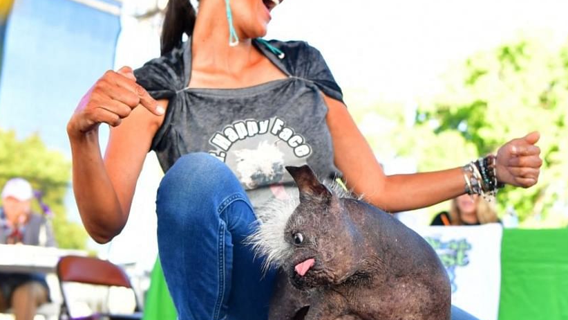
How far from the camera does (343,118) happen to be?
2.02 metres

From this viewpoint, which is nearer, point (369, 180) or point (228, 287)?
point (228, 287)

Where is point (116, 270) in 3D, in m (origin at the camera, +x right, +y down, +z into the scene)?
(-1.27, 0.84, 6.38)

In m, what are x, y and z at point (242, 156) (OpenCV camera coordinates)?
(-0.09, -0.01, 1.82)

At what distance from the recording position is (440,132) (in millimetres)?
23190

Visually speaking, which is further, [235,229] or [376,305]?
[235,229]

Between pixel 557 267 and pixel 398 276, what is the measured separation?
358cm

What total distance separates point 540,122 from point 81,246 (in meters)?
14.2

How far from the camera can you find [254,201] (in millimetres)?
1787

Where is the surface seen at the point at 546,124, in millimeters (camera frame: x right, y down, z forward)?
(6528, -885, 21588)

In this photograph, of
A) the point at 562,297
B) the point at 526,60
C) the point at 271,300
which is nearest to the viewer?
the point at 271,300

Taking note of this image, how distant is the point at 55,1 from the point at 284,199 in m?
6.82

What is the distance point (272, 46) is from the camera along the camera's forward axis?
6.62ft

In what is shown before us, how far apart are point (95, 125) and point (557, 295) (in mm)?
3662

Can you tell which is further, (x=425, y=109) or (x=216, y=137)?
(x=425, y=109)

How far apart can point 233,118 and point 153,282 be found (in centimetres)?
300

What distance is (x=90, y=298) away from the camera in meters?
8.66

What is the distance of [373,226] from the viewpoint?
1.16 metres

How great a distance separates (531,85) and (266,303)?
21.7 m

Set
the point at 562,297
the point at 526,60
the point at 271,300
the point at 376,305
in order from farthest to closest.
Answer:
the point at 526,60 > the point at 562,297 > the point at 271,300 > the point at 376,305

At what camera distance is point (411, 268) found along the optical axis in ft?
3.85

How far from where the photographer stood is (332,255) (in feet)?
3.57

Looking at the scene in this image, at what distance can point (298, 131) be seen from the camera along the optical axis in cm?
187
